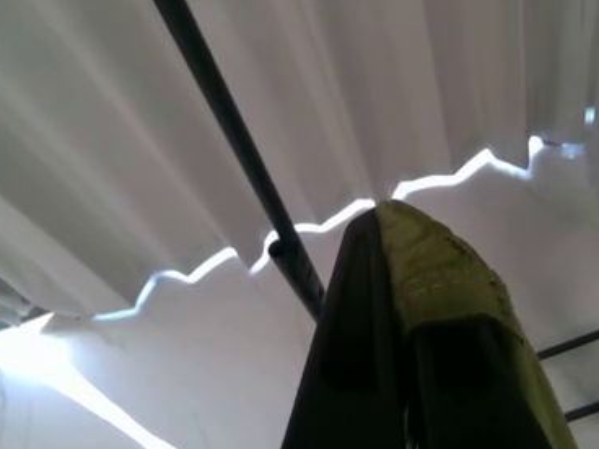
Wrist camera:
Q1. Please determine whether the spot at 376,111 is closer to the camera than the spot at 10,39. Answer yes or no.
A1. No.

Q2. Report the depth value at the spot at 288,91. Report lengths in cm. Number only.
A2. 126

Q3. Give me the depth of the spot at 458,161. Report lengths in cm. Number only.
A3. 152

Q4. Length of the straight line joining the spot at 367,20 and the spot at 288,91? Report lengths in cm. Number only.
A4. 24

